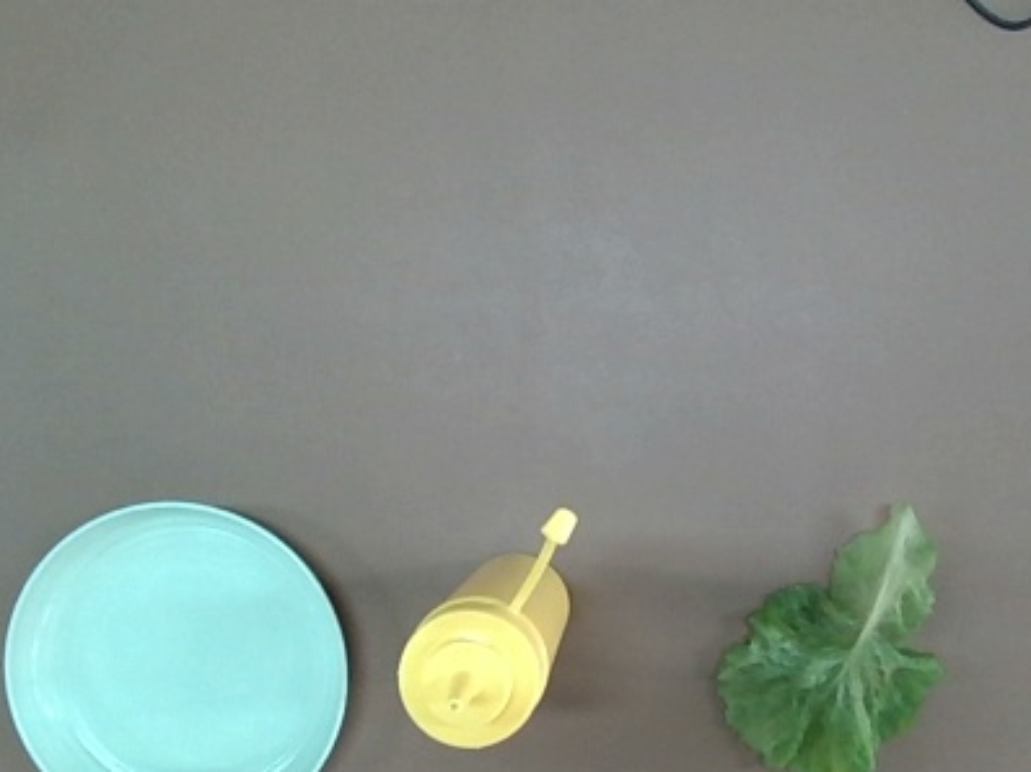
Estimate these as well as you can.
The width of the lettuce leaf @ 827,682 is 14 cm.
The distance between the lens and the mint-green plate @ 177,651 is 59 cm.
In this image, the depth of the lettuce leaf @ 827,682 is roughly 58 cm.
